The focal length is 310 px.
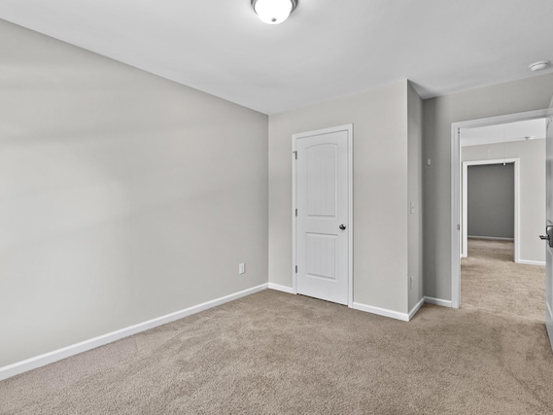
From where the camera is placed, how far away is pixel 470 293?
4142 mm

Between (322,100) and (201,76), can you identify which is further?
(322,100)

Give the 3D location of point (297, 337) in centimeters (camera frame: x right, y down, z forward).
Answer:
(19, 118, 281)

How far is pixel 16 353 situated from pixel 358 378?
2.42 meters

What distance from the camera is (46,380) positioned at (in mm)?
2092

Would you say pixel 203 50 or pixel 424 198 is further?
pixel 424 198

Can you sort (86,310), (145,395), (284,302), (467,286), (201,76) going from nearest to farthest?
(145,395)
(86,310)
(201,76)
(284,302)
(467,286)

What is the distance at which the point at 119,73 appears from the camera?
8.87ft

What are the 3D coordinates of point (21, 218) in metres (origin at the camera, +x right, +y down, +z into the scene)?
(-1.83, 0.08, 2.17)

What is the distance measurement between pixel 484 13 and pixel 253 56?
169 centimetres

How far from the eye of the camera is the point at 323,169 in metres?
3.86

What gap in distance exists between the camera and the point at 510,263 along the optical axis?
19.6 feet

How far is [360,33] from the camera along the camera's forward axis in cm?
232

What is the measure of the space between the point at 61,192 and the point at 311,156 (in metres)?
2.70

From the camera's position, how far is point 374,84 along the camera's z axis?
3.31 m

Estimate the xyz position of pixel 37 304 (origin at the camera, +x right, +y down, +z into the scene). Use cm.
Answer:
(-177, 72, 224)

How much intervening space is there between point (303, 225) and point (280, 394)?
91.3 inches

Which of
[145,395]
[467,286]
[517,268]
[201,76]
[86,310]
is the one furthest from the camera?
[517,268]

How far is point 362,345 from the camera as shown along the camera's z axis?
8.71 ft

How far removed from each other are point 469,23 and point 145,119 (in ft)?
8.95

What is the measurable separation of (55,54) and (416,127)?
138 inches

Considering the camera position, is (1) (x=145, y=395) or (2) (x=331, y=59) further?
(2) (x=331, y=59)

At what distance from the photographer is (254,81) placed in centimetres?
321
